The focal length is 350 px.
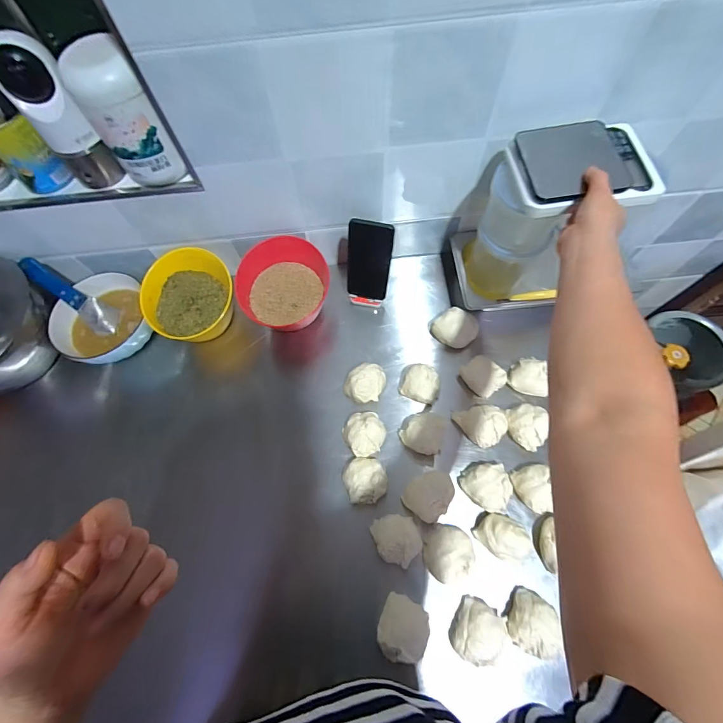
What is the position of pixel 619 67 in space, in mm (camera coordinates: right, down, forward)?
(326, -372, 446)

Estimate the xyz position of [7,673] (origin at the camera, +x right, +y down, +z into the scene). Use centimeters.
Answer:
(-19.8, 17.4, 19.9)

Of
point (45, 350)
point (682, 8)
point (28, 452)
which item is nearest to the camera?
point (682, 8)

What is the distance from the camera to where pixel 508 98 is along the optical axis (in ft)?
1.524

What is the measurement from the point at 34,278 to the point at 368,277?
581 millimetres

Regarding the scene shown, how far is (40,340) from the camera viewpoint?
0.628 metres

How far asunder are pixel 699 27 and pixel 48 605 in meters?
0.814

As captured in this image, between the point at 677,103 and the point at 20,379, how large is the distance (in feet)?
3.647

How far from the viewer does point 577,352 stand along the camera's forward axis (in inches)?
12.87

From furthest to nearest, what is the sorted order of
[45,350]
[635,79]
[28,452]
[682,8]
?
1. [28,452]
2. [45,350]
3. [635,79]
4. [682,8]

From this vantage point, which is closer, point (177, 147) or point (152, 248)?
point (177, 147)

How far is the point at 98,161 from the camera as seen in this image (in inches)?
21.02

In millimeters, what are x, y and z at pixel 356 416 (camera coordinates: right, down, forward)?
(-9, 93, 604)

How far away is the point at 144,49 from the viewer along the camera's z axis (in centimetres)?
38.5

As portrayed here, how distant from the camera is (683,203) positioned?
67.0 centimetres

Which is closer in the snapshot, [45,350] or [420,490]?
[420,490]

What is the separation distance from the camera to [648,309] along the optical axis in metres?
1.033

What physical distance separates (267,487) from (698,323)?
1.032 m

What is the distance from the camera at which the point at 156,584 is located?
232mm

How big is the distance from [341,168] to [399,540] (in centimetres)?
55.5

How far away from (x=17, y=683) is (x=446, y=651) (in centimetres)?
48.3

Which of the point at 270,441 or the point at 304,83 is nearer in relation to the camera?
the point at 304,83

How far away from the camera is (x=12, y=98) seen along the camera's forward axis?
444 mm
